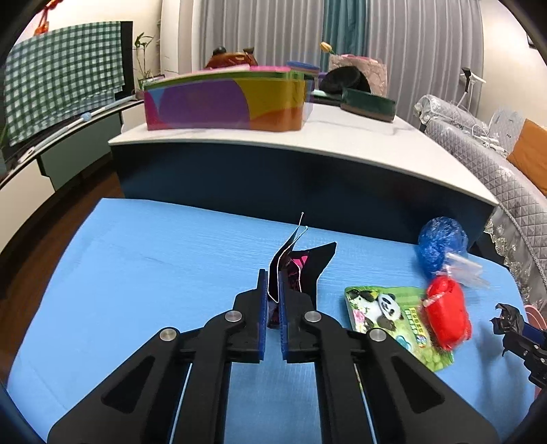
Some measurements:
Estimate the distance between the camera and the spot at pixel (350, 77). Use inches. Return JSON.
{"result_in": 18.2}
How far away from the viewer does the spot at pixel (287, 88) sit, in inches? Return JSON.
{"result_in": 7.7}
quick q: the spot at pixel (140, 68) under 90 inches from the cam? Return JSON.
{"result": true}
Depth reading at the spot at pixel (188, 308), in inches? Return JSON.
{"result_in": 6.6}
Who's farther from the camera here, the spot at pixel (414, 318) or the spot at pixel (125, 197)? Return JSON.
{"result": "spot at pixel (125, 197)"}
